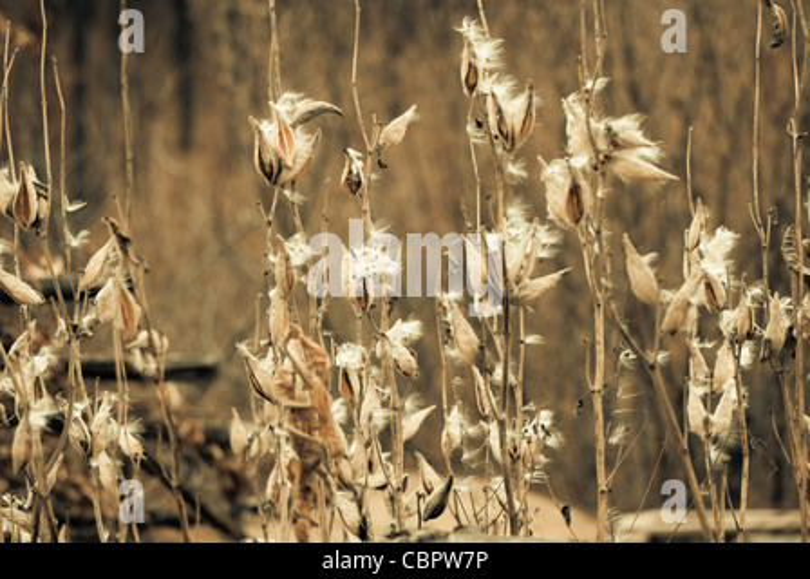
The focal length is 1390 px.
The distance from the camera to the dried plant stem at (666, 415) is 1.5 m.
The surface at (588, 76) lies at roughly 1.6 m from the camera.
